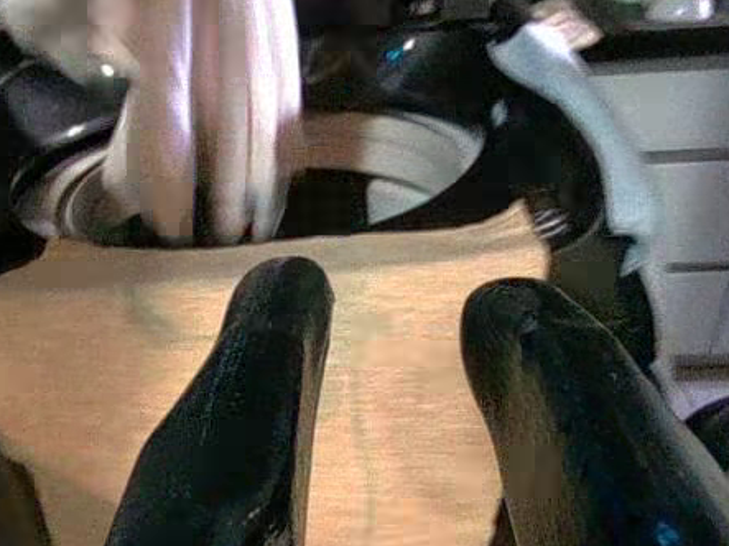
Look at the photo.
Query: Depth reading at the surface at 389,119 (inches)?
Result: Depth: 31.7 in.
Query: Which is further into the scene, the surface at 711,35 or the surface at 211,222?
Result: The surface at 711,35 is farther.
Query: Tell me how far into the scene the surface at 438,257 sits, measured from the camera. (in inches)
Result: Estimated at 15.9 in.
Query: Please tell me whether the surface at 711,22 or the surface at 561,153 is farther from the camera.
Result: That's the surface at 711,22.
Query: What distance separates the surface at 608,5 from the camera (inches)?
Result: Somewhere near 42.6 in.
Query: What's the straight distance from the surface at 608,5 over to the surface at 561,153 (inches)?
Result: Straight line: 30.5 in.
